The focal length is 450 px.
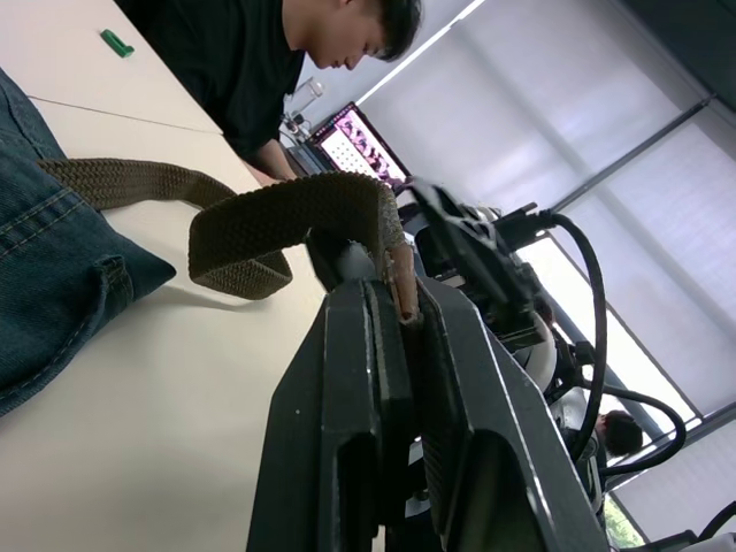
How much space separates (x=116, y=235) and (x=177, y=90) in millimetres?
537

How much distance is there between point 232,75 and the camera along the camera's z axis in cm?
89.0

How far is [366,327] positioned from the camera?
69 millimetres

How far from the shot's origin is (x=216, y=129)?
73.2 cm

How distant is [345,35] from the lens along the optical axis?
3.022 ft

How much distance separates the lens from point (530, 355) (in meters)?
0.205

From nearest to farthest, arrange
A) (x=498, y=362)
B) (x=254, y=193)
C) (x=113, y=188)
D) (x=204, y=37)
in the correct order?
(x=498, y=362) → (x=254, y=193) → (x=113, y=188) → (x=204, y=37)

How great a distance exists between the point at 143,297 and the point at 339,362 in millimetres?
211

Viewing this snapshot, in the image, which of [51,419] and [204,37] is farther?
[204,37]

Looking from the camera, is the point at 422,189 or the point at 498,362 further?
the point at 422,189

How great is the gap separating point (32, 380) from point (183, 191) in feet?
0.851

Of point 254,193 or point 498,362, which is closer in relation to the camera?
point 498,362

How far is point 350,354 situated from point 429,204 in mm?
138

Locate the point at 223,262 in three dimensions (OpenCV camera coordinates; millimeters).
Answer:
(-45, -4, 146)

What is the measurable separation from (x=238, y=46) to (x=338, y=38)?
0.202 m

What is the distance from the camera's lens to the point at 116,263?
0.689ft

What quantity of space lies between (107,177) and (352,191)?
0.236 meters

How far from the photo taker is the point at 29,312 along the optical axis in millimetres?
182

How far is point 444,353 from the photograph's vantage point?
65 millimetres

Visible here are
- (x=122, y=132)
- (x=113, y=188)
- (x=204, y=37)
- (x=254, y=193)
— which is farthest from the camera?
(x=204, y=37)

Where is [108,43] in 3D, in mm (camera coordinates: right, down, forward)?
(-295, -269, 518)

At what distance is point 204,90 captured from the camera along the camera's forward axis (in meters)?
0.855

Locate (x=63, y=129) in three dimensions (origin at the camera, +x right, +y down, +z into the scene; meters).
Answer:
(-0.210, -0.103, 0.314)
